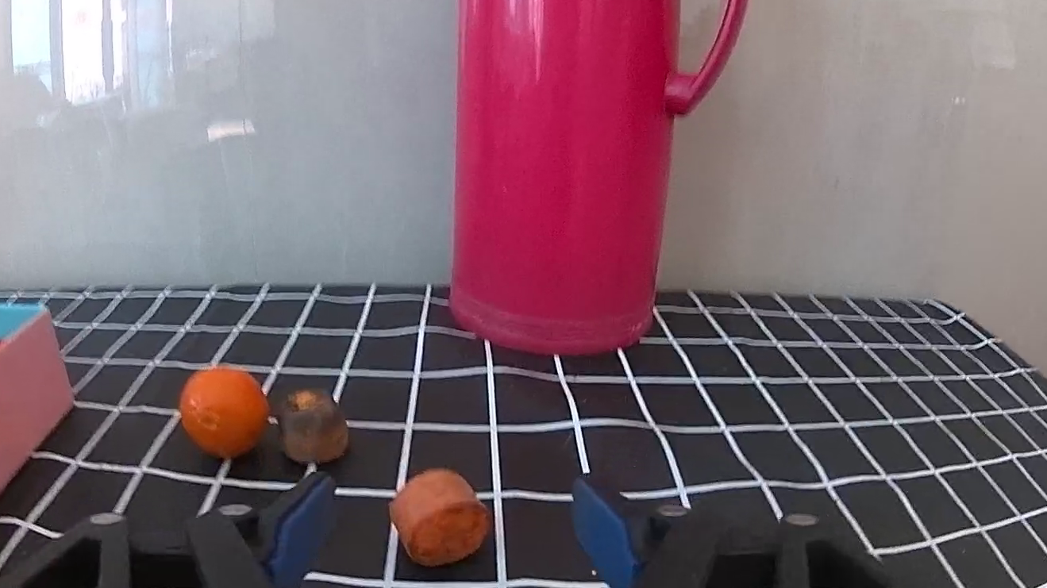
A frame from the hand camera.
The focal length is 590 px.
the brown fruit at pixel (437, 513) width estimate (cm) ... 2.9
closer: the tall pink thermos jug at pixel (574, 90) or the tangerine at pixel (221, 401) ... tangerine
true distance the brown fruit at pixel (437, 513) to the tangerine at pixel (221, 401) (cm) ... 10.5
